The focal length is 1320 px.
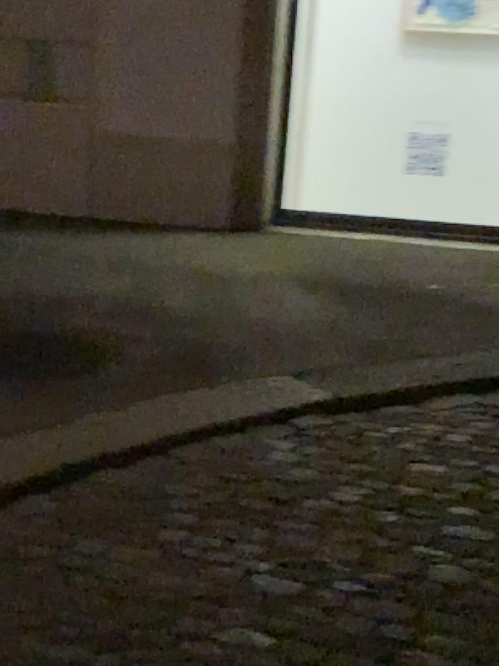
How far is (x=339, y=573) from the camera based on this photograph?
123 inches

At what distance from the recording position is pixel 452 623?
2.89 metres

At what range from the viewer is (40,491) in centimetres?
359

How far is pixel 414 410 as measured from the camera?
4379 mm

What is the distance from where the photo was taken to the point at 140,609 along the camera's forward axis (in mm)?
2918

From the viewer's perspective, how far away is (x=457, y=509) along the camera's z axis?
3.53 m

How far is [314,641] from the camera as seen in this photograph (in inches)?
110

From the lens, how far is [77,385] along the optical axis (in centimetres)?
442

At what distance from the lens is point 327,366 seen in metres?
4.82
